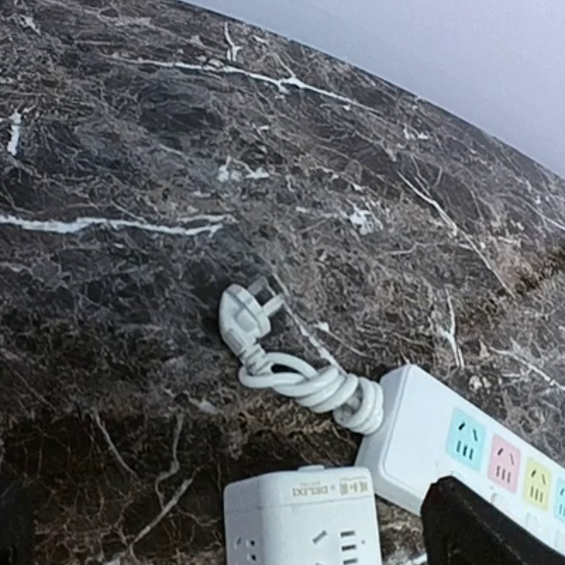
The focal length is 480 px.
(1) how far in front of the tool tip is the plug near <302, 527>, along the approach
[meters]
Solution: Estimated 0.053 m.
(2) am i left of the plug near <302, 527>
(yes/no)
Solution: Yes
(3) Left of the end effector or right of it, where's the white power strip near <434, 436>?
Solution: My answer: right.
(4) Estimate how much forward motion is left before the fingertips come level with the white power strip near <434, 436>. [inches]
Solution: The white power strip near <434, 436> is 5.1 in ahead.
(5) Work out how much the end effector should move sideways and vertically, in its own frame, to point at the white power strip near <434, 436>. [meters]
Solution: The sideways and vertical offset from the gripper's axis to the white power strip near <434, 436> is 0.122 m to the right and 0.113 m down.
